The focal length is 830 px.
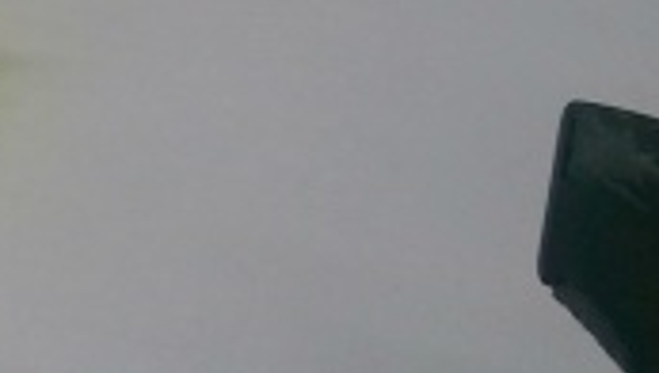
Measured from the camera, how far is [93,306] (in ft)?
0.632

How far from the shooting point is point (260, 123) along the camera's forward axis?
0.807 feet

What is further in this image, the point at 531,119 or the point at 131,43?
the point at 131,43

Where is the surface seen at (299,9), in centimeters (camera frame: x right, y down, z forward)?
(-1.1, -6.3, 29.5)

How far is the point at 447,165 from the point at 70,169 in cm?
10.3

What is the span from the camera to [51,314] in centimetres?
19.0

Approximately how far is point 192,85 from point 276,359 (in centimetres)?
10.7

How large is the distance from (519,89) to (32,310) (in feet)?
0.504

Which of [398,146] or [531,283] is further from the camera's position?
[398,146]

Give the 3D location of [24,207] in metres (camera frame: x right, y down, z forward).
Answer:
(-0.083, 0.007, 0.217)

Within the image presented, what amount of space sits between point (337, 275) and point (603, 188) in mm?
113

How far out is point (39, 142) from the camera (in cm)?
23.9

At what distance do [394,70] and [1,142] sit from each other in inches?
4.86

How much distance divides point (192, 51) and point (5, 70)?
2.55 inches

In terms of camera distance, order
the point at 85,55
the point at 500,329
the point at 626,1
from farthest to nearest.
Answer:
the point at 626,1, the point at 85,55, the point at 500,329

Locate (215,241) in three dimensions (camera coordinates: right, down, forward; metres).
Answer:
(-0.029, 0.014, 0.209)

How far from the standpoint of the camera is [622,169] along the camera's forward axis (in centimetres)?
9.1

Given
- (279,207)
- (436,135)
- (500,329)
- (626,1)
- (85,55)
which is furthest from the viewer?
(626,1)

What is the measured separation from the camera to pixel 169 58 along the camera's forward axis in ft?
0.892

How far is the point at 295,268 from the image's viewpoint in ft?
0.669

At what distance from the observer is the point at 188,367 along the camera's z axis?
18.2cm

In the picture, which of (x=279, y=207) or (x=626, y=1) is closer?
(x=279, y=207)

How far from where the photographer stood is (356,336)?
0.621ft
